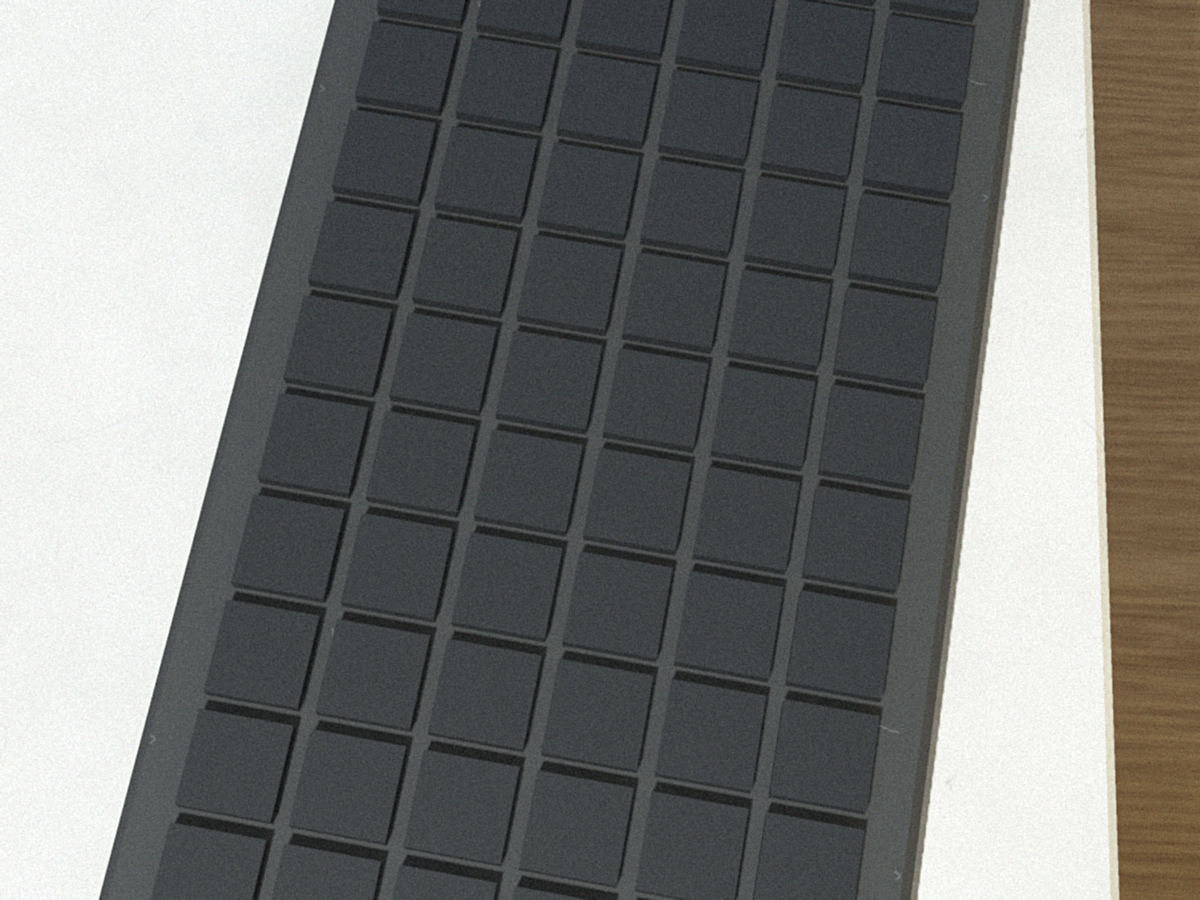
| 3D distance between the spot at (456, 781) and the spot at (603, 347) | 82mm |
| the spot at (673, 647) distance from viewpoint | 334mm |
| depth at the spot at (603, 347) | 352mm |
| the spot at (224, 751) depth estimate | 324mm |
